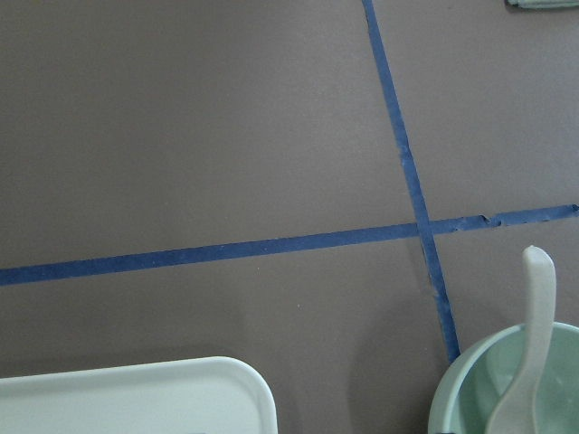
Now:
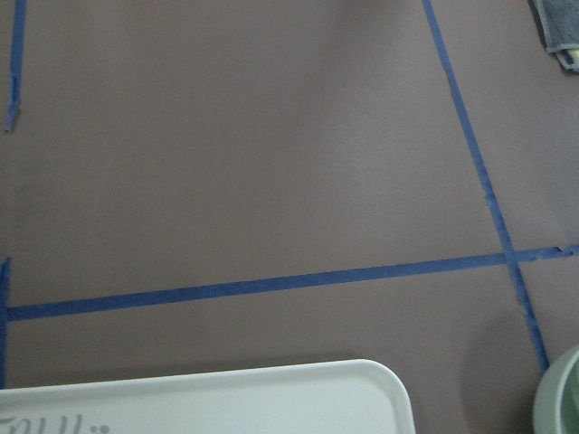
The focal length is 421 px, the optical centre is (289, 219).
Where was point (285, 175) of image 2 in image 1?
[148, 127]
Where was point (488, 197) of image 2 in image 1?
[402, 156]
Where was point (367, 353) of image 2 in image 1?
[237, 345]
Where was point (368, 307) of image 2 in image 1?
[242, 290]
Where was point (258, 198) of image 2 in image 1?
[110, 155]
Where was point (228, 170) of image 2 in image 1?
[74, 120]
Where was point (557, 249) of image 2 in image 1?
[483, 218]
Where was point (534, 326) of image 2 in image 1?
[446, 311]
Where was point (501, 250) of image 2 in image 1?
[414, 219]
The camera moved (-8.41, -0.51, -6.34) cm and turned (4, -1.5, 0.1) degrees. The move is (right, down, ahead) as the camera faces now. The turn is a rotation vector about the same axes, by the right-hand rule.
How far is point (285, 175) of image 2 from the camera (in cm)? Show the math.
Same point in image 1: (148, 127)
Lens distortion: small
With the camera's turn undone = (148, 127) rotated by (-4, 1.5, -0.1) degrees = (162, 158)
Parallax in x = 162 − 285 = -123 px
Pixels from centre = 162 − 289 = -127 px
Depth = (focal length × move right − pixels from centre × move ahead) / parallax = (421 × (-8.41) − (-127) × (-6.34)) / (-123) = (-3540.61 − 805.18) / (-123) = -4345.79 / (-123) = 35.3 cm
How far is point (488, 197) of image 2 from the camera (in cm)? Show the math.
Same point in image 1: (402, 156)
Lens distortion: small
With the camera's turn undone = (402, 156) rotated by (-4, 1.5, -0.1) degrees = (413, 185)
Parallax in x = 413 − 488 = -75 px
Pixels from centre = 413 − 289 = 124 px
Depth = (focal length × move right − pixels from centre × move ahead) / parallax = (421 × (-8.41) − 124 × (-6.34)) / (-75) = (-3540.61 − (-786.16)) / (-75) = -2754.45 / (-75) = 36.7 cm
